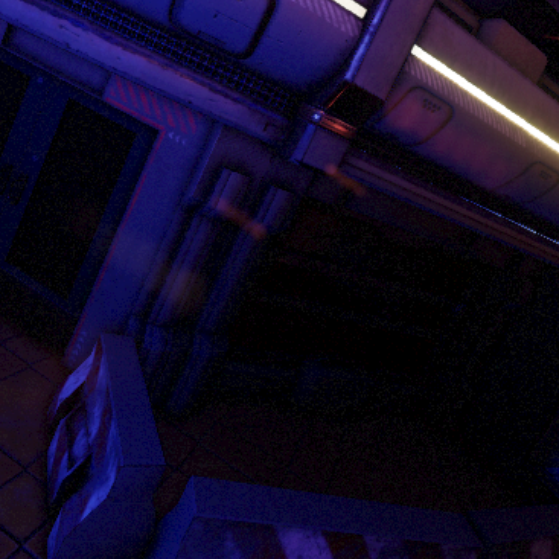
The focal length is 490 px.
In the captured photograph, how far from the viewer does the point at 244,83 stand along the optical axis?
3.76m

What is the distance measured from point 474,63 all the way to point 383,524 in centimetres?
384

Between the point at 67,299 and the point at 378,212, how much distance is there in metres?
3.57

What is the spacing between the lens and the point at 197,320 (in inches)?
205

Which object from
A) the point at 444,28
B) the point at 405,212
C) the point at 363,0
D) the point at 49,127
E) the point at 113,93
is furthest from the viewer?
the point at 405,212

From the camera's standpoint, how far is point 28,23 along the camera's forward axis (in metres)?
3.42

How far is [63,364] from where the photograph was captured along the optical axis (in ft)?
17.5

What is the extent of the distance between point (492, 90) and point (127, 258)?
12.6ft

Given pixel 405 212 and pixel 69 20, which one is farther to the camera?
pixel 405 212

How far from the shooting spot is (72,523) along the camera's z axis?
351cm

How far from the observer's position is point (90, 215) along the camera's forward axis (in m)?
5.05

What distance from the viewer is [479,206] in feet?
18.0

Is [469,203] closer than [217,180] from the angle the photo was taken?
No

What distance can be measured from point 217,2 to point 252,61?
0.52 metres

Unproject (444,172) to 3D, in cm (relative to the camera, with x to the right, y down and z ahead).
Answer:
(177, -117, 505)

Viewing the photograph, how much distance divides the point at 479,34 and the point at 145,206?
4054 millimetres

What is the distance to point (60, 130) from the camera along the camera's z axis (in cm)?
498

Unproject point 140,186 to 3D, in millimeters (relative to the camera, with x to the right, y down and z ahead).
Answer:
(-1332, -932, 4674)

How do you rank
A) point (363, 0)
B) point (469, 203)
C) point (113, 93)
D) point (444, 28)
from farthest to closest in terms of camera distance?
point (469, 203) > point (113, 93) > point (444, 28) > point (363, 0)

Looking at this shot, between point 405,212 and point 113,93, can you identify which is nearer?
point 113,93

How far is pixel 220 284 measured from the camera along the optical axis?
5043 mm

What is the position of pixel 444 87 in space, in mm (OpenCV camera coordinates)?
(1431, -1679, 3949)

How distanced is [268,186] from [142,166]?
127cm
